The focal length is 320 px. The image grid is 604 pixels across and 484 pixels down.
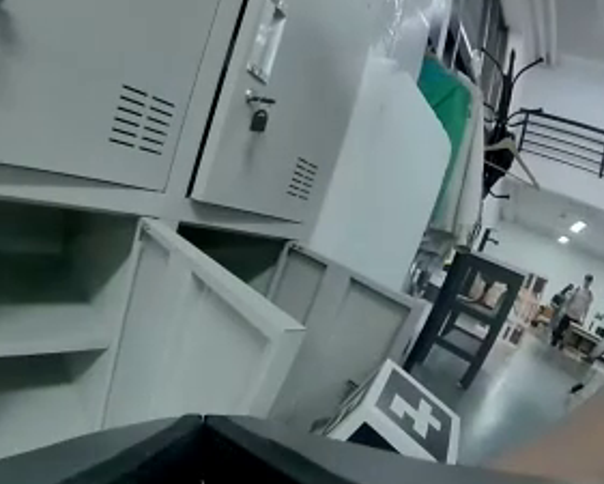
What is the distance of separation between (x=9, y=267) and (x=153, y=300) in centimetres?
38.0

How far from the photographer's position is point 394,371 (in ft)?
0.67

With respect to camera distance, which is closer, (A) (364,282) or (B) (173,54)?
(B) (173,54)

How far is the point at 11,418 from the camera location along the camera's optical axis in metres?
0.35

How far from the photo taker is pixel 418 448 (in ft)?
0.50

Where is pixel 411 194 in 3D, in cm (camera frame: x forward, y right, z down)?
(81.8, 27.0, -11.5)

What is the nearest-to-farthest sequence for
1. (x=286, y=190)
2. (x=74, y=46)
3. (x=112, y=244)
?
(x=74, y=46)
(x=112, y=244)
(x=286, y=190)

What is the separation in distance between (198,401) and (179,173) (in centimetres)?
25.5

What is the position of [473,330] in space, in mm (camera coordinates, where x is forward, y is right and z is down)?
(2418, 1316, 636)

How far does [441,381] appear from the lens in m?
1.93

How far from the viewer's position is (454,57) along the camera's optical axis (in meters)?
2.92

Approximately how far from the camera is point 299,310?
21.90 inches

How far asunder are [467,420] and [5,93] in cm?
212.1

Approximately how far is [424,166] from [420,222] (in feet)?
0.59

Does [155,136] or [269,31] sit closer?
[155,136]

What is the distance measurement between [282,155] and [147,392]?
0.37m

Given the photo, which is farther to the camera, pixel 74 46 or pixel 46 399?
pixel 46 399

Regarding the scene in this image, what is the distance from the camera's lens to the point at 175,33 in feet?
0.96

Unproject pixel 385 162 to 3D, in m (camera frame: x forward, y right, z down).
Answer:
(0.652, 0.167, -0.154)

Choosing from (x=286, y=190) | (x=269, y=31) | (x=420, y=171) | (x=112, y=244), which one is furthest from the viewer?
(x=420, y=171)

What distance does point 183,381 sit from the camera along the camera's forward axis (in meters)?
0.26

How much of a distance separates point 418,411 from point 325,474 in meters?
0.14

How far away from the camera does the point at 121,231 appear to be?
40.8 cm
